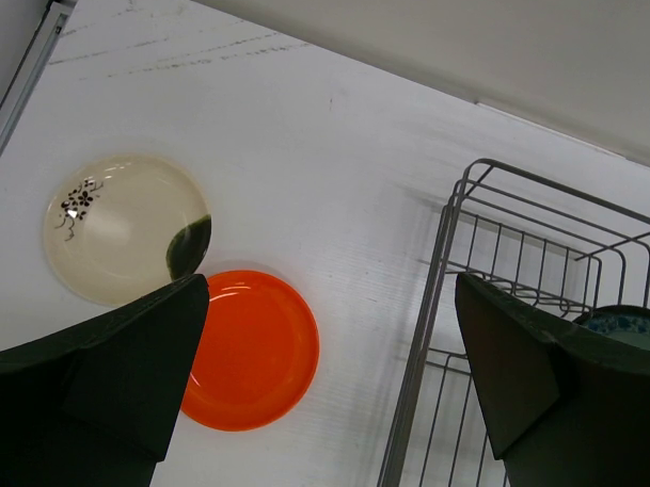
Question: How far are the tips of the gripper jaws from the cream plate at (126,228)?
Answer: 33.8 centimeters.

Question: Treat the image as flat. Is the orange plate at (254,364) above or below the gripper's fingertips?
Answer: Below.

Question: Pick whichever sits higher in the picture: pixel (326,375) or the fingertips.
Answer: The fingertips.

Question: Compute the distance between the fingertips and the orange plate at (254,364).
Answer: 29.5 centimeters.

